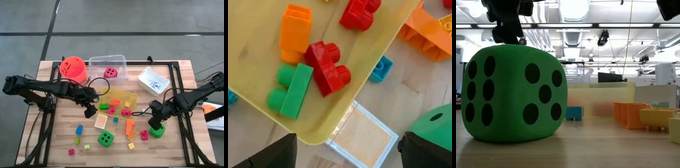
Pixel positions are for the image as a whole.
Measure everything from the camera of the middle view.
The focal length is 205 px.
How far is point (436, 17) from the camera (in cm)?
33.7
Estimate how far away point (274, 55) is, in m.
0.266
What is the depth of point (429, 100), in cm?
31.3
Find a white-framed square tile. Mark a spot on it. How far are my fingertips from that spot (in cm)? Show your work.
Where the fingertips would meet: pixel (348, 140), depth ~ 11.0 cm
White-framed square tile: pixel (362, 138), depth ~ 26.1 cm
Forward = object depth - fingertip depth = 26.1 - 11.0 = 15.1 cm
Right of the fingertips ~ 3.2 cm
Down from the fingertips ~ 2.3 cm
Distance = sqrt(forward**2 + right**2 + down**2) = sqrt(15.1**2 + 3.2**2 + 2.3**2) = 15.6 cm
